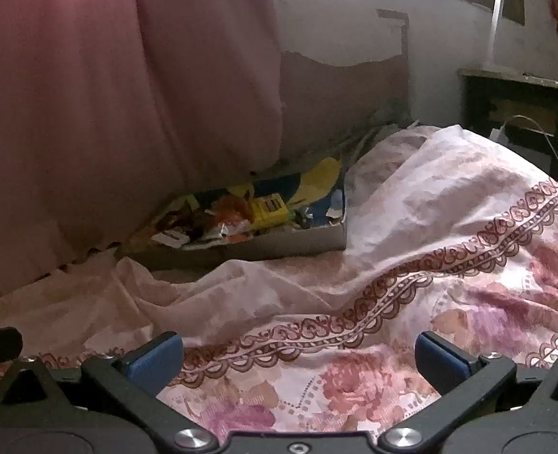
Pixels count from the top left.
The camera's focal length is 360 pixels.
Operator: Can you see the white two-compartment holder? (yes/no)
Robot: No.
Operator: From this vantage point, how far off is the point at <262, 279> in centimetres?
Robot: About 41 centimetres from the camera.
Operator: Need depth of the pink curtain located at <89, 74> from the camera. In centimetres, please. Answer "None" if you can't see it.
Robot: About 52 centimetres.
Operator: If you measured straight from the point at <35, 176> to the rumpled floral quilt located at <487, 252> with a ruler, what would you get in centimetres? Answer "None" if you can't see it.
Robot: About 74 centimetres.
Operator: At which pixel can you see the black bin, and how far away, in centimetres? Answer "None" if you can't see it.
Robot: None
Operator: What is the distance between the camera and the shallow cardboard box located at <295, 243> in centimetres? Answer "None" if you can't see it.
Robot: Its depth is about 45 centimetres.
